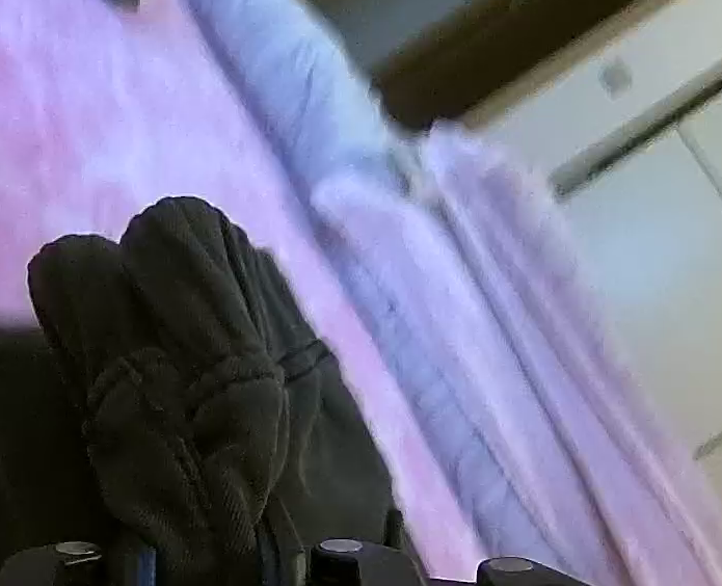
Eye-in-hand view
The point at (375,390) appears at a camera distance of 77.6 centimetres.
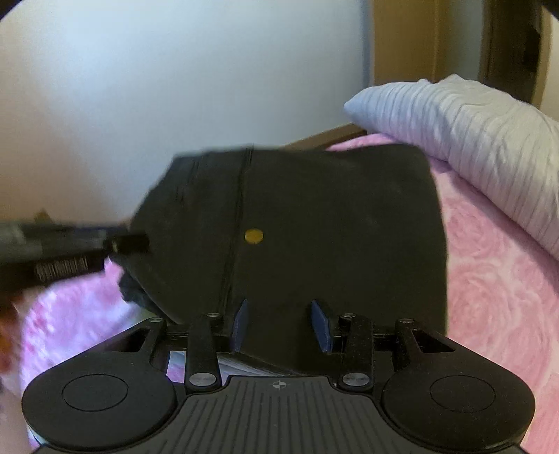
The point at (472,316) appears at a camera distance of 24.7 centimetres.
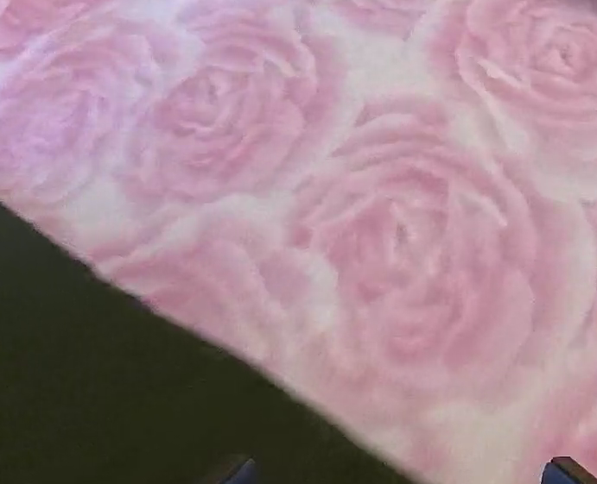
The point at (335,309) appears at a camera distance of 23.2 centimetres.
